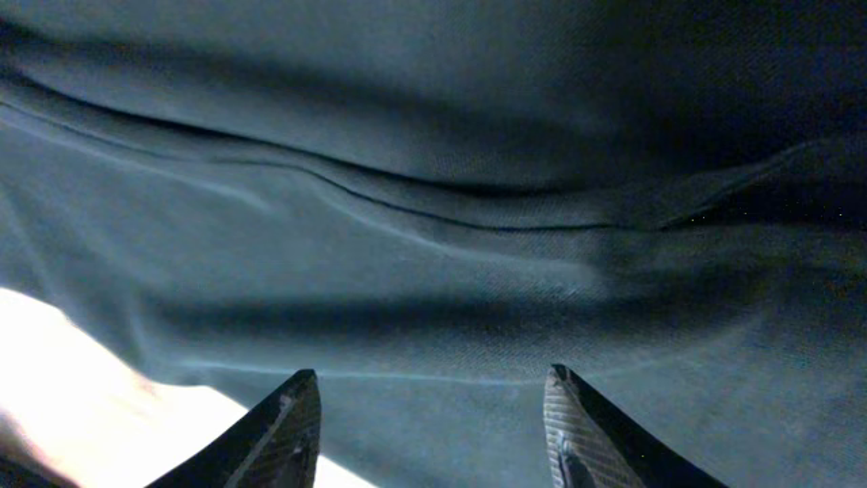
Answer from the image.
* **the black fabric at <377, 191> forward separation from the fingertips along the gripper's pointing direction (millimeters):** 61
* **Up or down in image to aim the jaws at the black fabric at <377, 191>:** up
* **sideways move to the black fabric at <377, 191> (millimeters):** left by 17
